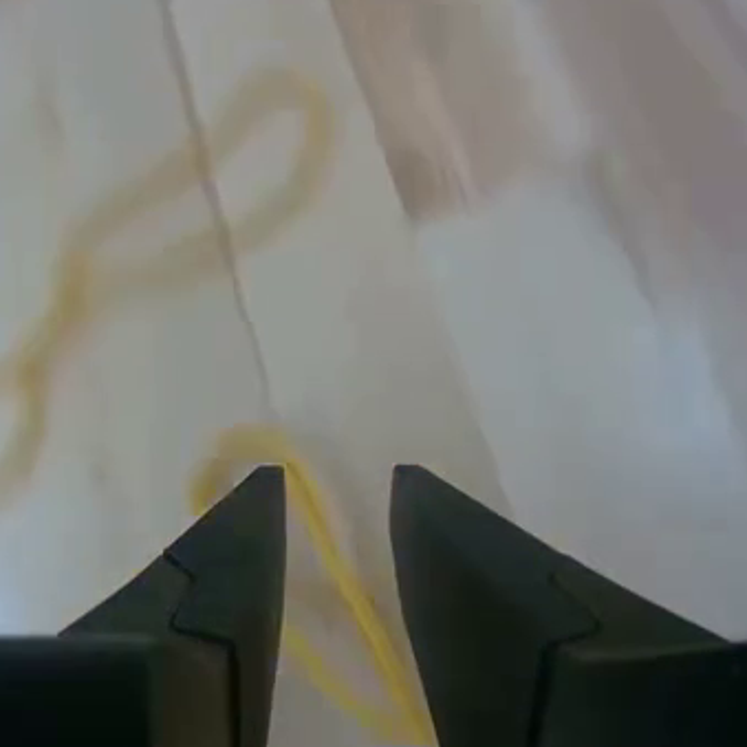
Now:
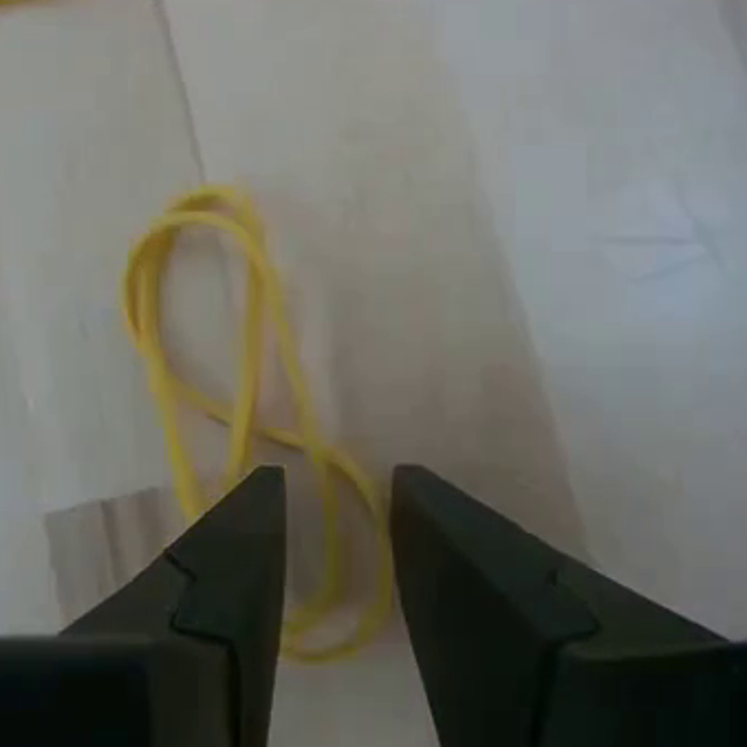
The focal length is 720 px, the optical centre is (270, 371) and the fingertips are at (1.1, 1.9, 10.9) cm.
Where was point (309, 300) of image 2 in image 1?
[340, 495]
